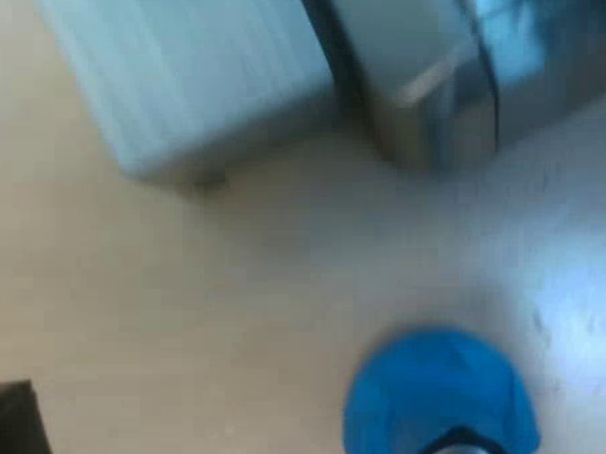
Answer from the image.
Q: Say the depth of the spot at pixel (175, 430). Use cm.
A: Depth: 23.4cm.
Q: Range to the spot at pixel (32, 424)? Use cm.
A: Maybe 11.9cm.
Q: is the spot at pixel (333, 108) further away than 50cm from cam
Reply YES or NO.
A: NO
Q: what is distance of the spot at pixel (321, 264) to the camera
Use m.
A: Looks like 0.231m.
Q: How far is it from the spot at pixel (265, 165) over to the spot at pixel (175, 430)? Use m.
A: About 0.081m, straight-line.
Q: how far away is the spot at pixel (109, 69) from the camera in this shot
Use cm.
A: It's 18.3cm away.
